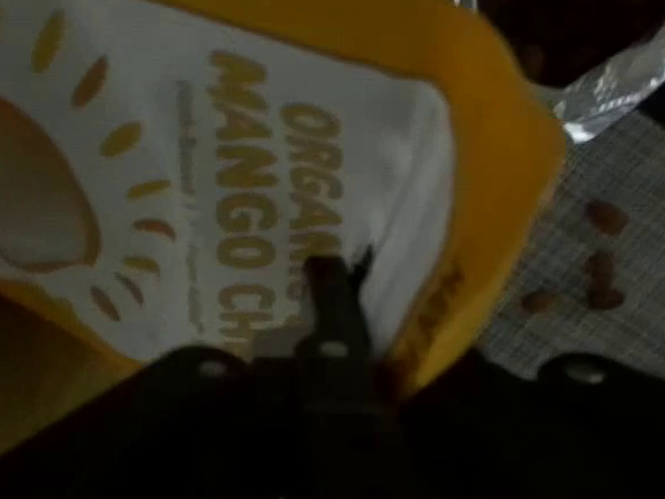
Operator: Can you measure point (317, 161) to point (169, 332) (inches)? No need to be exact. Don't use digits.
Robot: two inches
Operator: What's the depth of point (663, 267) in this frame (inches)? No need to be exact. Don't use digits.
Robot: sixteen inches
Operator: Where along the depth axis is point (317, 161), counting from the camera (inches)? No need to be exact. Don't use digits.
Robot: six inches
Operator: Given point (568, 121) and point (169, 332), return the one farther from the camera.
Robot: point (568, 121)
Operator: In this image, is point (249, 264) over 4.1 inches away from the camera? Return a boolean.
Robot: true
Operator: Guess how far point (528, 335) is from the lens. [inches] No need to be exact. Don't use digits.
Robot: sixteen inches
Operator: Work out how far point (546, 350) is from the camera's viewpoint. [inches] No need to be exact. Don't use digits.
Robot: sixteen inches
